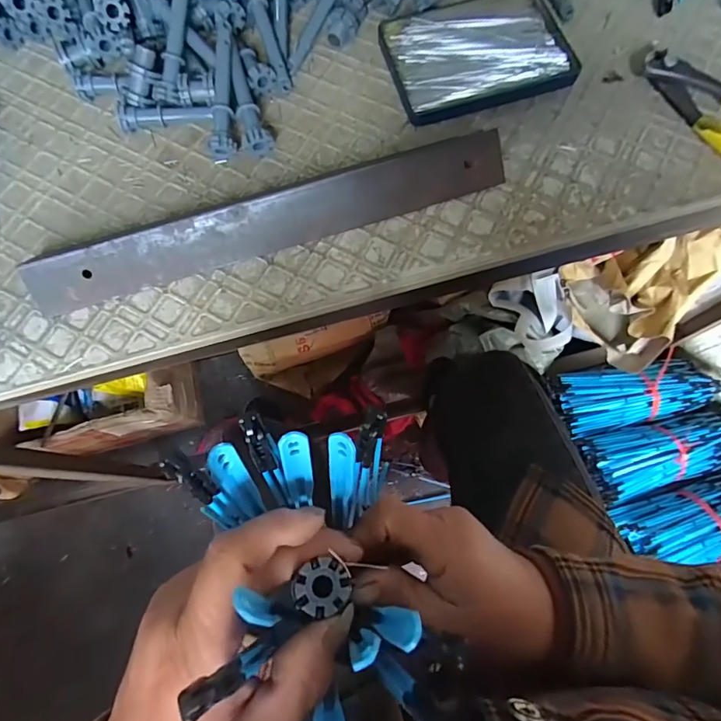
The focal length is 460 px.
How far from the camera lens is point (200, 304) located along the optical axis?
30.2cm

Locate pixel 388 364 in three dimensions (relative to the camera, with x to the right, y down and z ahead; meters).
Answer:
(0.058, 0.008, 0.986)

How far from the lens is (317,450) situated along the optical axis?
3.460ft

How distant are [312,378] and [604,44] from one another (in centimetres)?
79.2

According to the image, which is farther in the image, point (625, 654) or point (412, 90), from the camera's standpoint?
point (412, 90)

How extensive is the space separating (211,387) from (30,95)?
768 mm

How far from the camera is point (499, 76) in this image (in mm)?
342

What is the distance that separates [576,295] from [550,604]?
73.8cm

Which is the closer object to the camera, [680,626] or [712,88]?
[680,626]

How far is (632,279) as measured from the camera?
77.3 cm

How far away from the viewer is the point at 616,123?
33.1 centimetres

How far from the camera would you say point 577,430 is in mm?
844

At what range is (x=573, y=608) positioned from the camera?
0.24 meters

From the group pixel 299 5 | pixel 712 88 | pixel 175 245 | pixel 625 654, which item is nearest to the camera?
pixel 625 654

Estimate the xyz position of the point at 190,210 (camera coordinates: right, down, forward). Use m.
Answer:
(-0.118, -0.105, 0.321)

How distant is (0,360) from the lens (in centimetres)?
29.4

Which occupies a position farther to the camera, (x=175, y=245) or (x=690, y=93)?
(x=690, y=93)

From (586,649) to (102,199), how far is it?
15.77 inches

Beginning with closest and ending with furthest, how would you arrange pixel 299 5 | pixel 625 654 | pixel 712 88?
pixel 625 654 → pixel 712 88 → pixel 299 5

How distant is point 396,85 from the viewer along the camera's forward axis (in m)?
0.35

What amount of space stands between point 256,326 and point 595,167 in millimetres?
257

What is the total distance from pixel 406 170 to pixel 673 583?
0.950 ft

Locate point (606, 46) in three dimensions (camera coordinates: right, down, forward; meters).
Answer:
(0.186, -0.239, 0.349)
